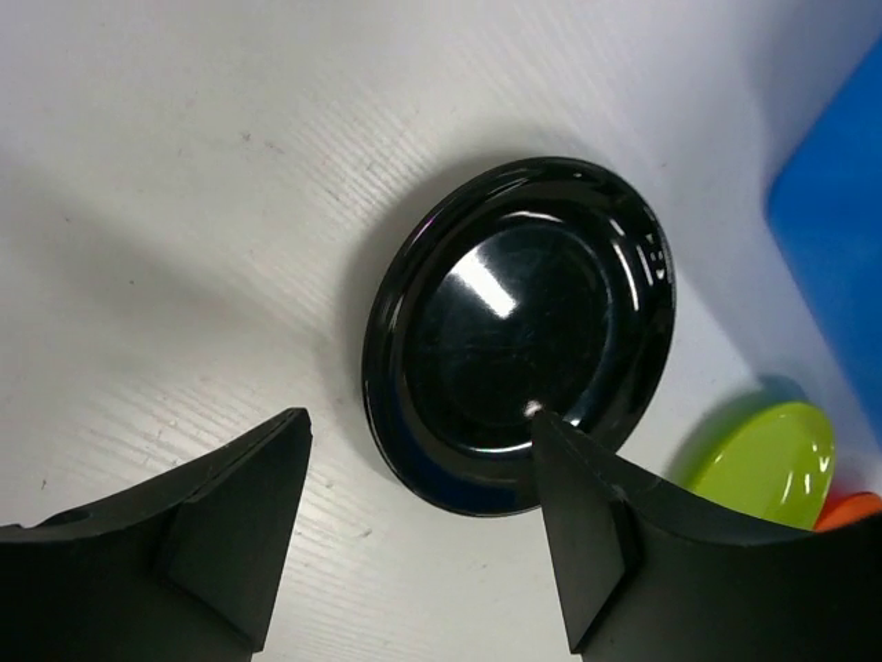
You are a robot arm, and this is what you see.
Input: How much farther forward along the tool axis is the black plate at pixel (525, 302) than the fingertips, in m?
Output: 0.073 m.
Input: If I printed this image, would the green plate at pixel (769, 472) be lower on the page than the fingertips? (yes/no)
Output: Yes.
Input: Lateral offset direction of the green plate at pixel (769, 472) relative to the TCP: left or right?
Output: Right.
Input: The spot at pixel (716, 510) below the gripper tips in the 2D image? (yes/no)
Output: Yes.
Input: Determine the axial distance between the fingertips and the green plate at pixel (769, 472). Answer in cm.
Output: 7.5 cm.
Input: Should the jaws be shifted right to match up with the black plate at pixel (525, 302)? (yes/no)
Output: Yes.
